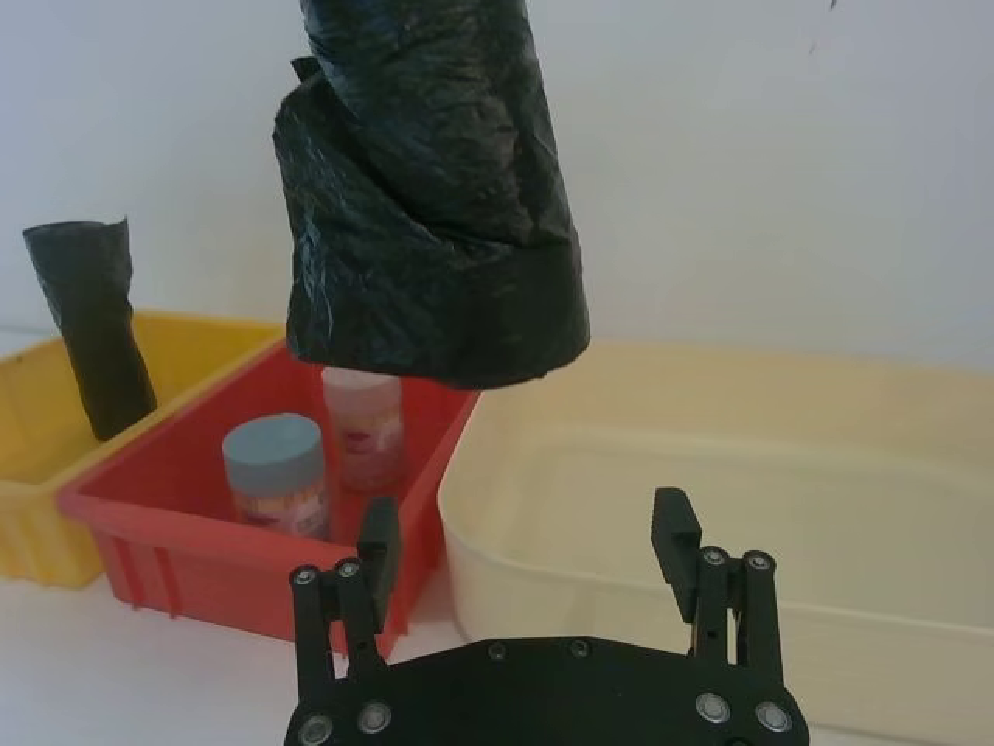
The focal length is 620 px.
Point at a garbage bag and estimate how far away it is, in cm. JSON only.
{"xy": [437, 204], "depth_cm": 11.6}
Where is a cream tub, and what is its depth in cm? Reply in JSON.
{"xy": [746, 515], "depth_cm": 39.9}
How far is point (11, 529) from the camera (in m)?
0.317
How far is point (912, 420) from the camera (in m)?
0.444
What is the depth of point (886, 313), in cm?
47.4
